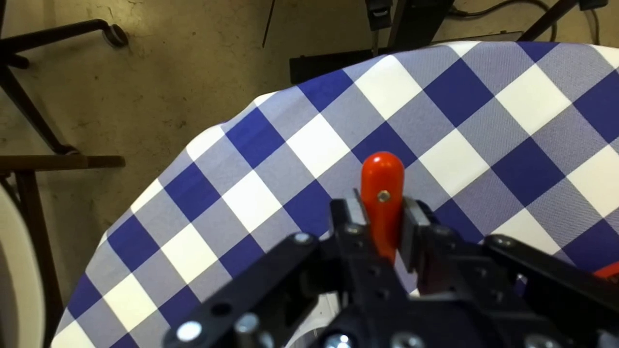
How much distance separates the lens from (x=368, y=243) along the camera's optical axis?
0.121m

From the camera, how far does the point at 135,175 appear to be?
123.9cm

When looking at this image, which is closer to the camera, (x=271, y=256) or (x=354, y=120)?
(x=271, y=256)

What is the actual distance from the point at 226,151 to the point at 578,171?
0.305 metres

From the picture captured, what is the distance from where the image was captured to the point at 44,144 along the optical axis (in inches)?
51.34

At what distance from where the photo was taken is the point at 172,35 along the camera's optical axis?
1212mm

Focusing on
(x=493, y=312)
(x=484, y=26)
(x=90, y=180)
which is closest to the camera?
(x=493, y=312)

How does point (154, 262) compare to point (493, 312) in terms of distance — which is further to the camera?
point (154, 262)

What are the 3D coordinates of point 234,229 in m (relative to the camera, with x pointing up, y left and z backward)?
(-0.053, 0.071, -0.340)

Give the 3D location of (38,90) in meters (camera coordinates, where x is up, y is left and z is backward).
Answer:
(0.307, 0.989, -1.301)

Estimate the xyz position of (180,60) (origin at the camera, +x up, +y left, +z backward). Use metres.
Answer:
(0.387, 0.437, -1.207)

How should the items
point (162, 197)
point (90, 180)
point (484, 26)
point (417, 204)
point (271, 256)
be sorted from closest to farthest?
1. point (271, 256)
2. point (417, 204)
3. point (162, 197)
4. point (484, 26)
5. point (90, 180)

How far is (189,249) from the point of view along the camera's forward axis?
1.143 feet

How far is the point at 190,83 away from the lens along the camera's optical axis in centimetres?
120.1

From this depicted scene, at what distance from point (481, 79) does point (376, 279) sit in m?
0.268

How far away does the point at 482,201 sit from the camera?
304 millimetres

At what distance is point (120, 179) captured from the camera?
1250 mm

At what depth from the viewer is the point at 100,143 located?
1.262 meters

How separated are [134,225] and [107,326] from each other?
0.110m

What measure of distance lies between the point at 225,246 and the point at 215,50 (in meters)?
1.000

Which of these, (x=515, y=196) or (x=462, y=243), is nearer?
(x=462, y=243)

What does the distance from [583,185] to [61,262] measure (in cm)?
154.9

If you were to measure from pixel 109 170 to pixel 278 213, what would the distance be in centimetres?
114.7
